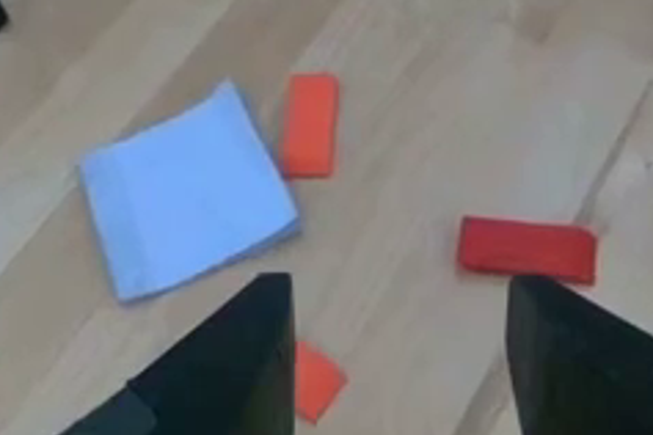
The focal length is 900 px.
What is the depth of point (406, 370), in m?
0.31
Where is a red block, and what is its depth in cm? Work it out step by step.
Pixel: (502, 246)
Edge pixels: (461, 241), (593, 257)
Apparent span = sqrt((593 - 461)^2 + (257 - 241)^2) = 133 px
Real span: about 4.7 cm
Depth = focal length * real span / apparent span = 900 * 4.7 / 133 = 31.8 cm
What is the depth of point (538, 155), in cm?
35.4
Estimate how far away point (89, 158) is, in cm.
38.1
